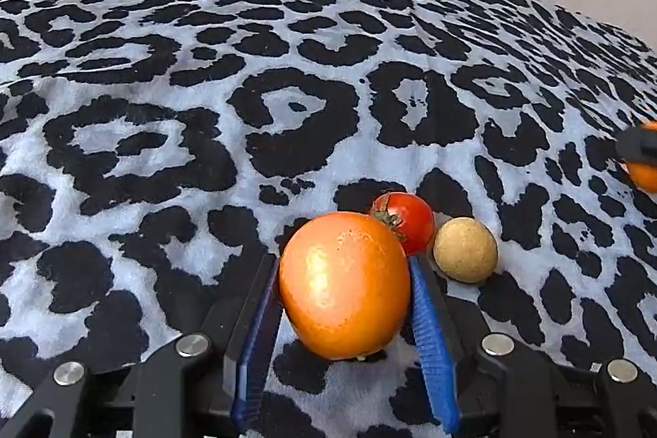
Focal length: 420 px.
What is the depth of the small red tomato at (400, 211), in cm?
16.7
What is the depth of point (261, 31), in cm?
26.9
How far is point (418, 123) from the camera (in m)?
0.233
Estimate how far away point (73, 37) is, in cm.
22.3
